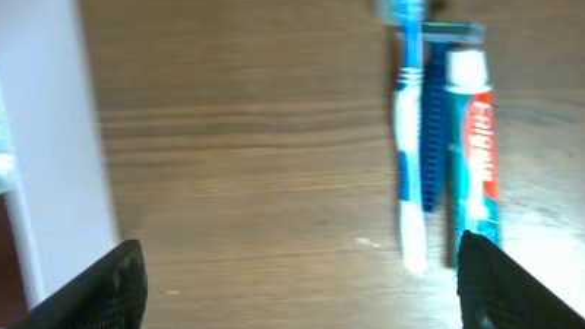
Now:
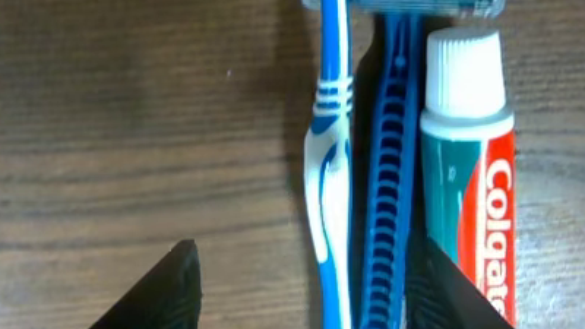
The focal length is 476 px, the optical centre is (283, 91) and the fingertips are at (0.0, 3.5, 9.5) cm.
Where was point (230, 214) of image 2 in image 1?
[359, 133]
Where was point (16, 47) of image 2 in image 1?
[273, 55]
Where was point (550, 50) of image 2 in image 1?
[509, 59]
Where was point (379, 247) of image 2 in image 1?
[431, 147]
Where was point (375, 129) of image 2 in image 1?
[428, 91]
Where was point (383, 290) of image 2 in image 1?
[433, 168]
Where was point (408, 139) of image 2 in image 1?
[443, 95]
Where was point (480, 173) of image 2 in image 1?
[474, 108]
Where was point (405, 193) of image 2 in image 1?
[442, 120]
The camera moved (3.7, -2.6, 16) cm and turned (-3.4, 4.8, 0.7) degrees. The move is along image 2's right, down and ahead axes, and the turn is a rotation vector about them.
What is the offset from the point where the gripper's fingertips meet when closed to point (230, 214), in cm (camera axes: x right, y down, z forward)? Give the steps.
Same point in image 1: (359, 133)
Lens distortion: small
With the camera's turn undone = (359, 133) rotated by (3.4, -4.8, -0.7) degrees = (319, 104)
Parallax in y = 104 - 214 = -110 px
Pixels from centre = 104 - 91 = 13 px
Depth = (focal length * move down - pixels from centre * move ahead) / parallax = (476 * (-2.6) - 13 * 16) / (-110) = (-1237.6 - 208) / (-110) = -1445.6 / (-110) = 13.1 cm
Right of the camera = (x - centre x) * depth / focal length = (230 - 283) * 13.1 / 476 = -1.5 cm
Down from the camera = (y - centre y) * depth / focal length = (214 - 91) * 13.1 / 476 = 3.4 cm
Offset = (right, down, depth) - fingertips = (-1.5, 3.4, 13.1) - (0.0, 3.5, 9.5) = (-1.5, -0.1, 3.6) cm
Is that point where the fingertips would close? no
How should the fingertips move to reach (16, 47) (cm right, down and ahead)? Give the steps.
Same point in image 1: (273, 55)
Lens distortion: small
With the camera's turn undone = (273, 55) rotated by (3.4, -4.8, -0.7) degrees = (232, 27)
Parallax in x = 232 - 16 = 216 px
Pixels from centre = 232 - 283 = -51 px
Depth = (focal length * move right - pixels from centre * move ahead) / parallax = (476 * 3.7 - (-51) * 16) / 216 = (1761.2 - (-816)) / 216 = 2577.2 / 216 = 11.9 cm
Right of the camera = (x - centre x) * depth / focal length = (16 - 283) * 11.9 / 476 = -6.7 cm
Down from the camera = (y - centre y) * depth / focal length = (47 - 91) * 11.9 / 476 = -1.1 cm
Offset = (right, down, depth) - fingertips = (-6.7, -1.1, 11.9) - (0.0, 3.5, 9.5) = (-6.7, -4.6, 2.4) cm
Is that point where the fingertips would close? no
